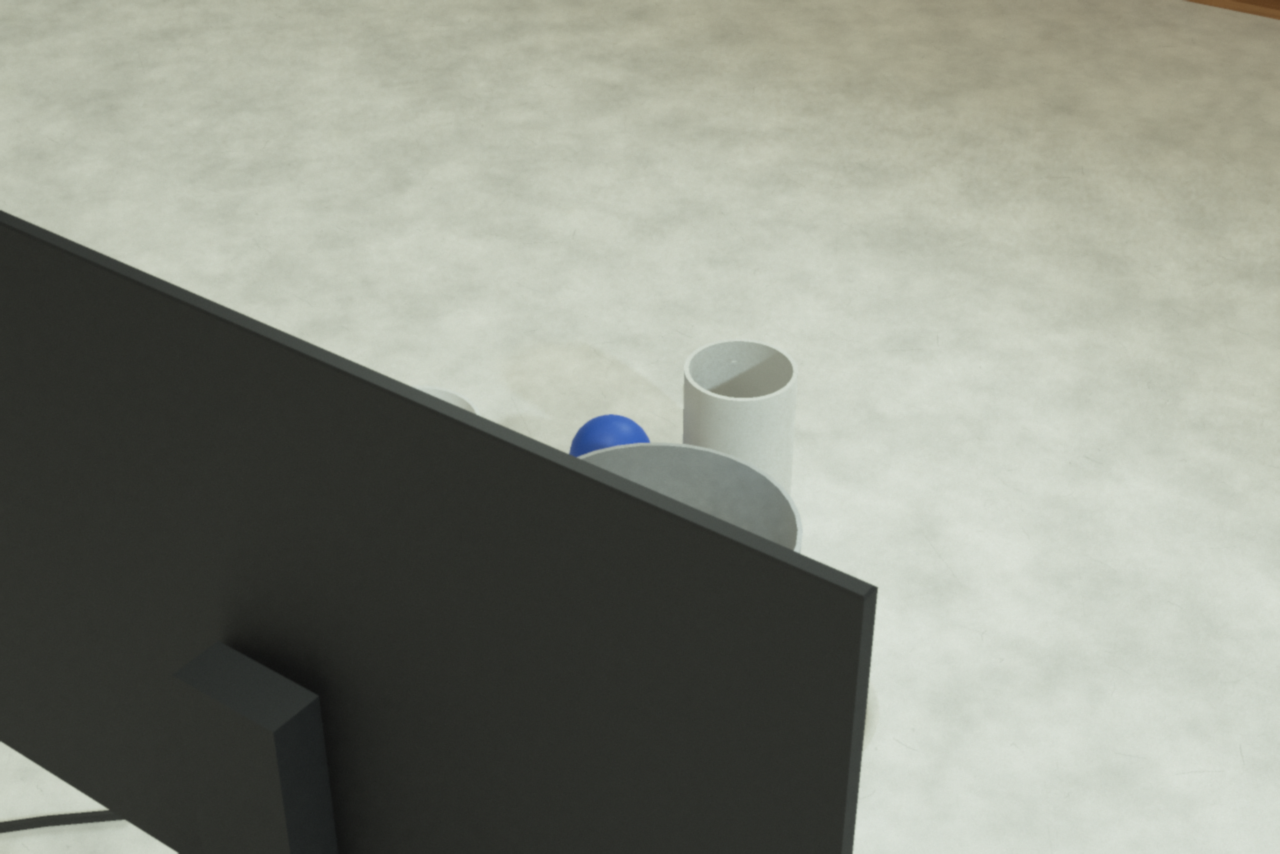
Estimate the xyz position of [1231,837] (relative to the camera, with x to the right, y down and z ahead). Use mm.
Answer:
(326, 226, 1071)

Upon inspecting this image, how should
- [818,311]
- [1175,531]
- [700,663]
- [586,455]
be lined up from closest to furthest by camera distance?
[700,663] < [586,455] < [1175,531] < [818,311]

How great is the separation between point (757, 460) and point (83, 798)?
46.6 cm

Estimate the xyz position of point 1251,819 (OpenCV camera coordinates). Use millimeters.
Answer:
(340, 218, 1083)

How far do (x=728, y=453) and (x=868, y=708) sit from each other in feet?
0.842

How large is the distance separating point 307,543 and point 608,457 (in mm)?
510

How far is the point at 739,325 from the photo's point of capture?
1.509 meters

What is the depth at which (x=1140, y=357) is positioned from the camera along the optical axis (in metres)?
1.473

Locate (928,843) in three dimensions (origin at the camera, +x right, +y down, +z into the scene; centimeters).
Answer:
(15.8, 22.8, 106.7)

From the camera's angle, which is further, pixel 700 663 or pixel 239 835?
pixel 239 835

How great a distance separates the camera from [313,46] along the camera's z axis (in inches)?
76.32

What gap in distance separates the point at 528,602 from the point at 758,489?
558 millimetres

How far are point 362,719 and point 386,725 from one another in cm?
1.3

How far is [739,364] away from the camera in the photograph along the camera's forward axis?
1308mm

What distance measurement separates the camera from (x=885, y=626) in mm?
1216

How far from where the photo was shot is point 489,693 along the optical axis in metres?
0.686

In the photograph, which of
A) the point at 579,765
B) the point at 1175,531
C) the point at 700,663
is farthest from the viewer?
the point at 1175,531

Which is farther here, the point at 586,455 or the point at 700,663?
the point at 586,455

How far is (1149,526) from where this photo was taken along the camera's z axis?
1.301 metres

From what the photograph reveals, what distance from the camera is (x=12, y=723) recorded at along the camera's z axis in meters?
0.938

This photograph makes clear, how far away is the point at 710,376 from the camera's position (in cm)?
130.7

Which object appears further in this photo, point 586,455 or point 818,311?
point 818,311

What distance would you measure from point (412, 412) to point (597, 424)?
2.181ft
